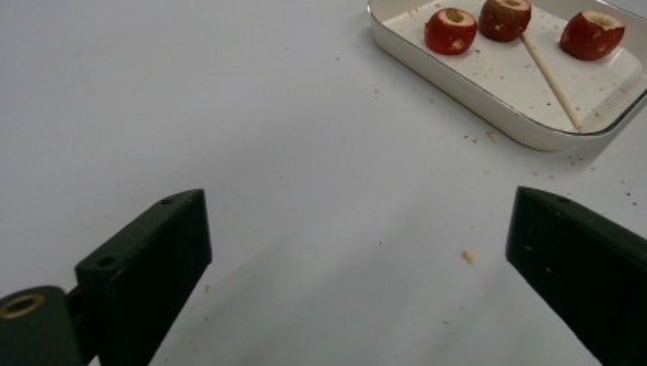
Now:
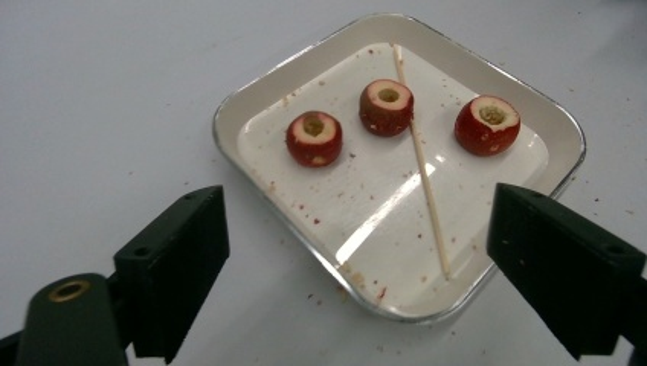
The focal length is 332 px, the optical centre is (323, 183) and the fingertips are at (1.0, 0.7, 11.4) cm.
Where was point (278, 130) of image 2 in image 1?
[409, 30]
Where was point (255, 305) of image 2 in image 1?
[420, 139]
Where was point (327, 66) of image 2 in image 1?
out of view
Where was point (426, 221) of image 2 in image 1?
[552, 96]
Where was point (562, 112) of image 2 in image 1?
out of view
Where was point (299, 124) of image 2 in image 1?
[443, 13]
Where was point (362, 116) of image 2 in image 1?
[487, 20]
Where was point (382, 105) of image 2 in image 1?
[509, 7]
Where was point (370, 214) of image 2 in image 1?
[504, 87]
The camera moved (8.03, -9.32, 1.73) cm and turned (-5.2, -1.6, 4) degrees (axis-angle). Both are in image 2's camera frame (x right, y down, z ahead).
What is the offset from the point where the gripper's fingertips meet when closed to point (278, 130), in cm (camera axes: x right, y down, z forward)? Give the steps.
Match in image 1: (409, 30)
Lens distortion: small
Without the rotation = (409, 30) rotated by (5.2, 1.6, -4) degrees = (411, -16)
Parallax in y = -16 - 130 = -146 px
Pixels from centre = -16 - 183 = -199 px
Depth = (focal length · move down - pixels from centre · move ahead) / parallax = (332 · (-9.32) - (-199) · 1.73) / (-146) = (-3094.24 - (-344.27)) / (-146) = -2749.97 / (-146) = 18.8 cm
Right of the camera = (x - centre x) · depth / focal length = (278 - 323) · 18.8 / 332 = -2.5 cm
Down from the camera = (y - centre y) · depth / focal length = (130 - 183) · 18.8 / 332 = -3.0 cm
From the fingertips = (right, down, depth) - fingertips = (-2.5, -3.0, 18.8) - (1.0, 0.7, 11.4) = (-3.5, -3.7, 7.4) cm
Would closing now pinch that exact spot? no
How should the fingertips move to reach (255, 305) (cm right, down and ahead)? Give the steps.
Match in image 1: (420, 139)
Lens distortion: small
Without the rotation = (420, 139) rotated by (5.2, 1.6, -4) degrees = (427, 100)
Parallax in y = 100 - 305 = -205 px
Pixels from centre = 100 - 183 = -83 px
Depth = (focal length · move down - pixels from centre · move ahead) / parallax = (332 · (-9.32) - (-83) · 1.73) / (-205) = (-3094.24 - (-143.59)) / (-205) = -2950.65 / (-205) = 14.4 cm
Right of the camera = (x - centre x) · depth / focal length = (255 - 323) · 14.4 / 332 = -2.9 cm
Down from the camera = (y - centre y) · depth / focal length = (305 - 183) · 14.4 / 332 = 5.3 cm
From the fingertips = (right, down, depth) - fingertips = (-2.9, 5.3, 14.4) - (1.0, 0.7, 11.4) = (-3.9, 4.6, 3.0) cm
Would closing now pinch that exact spot? no
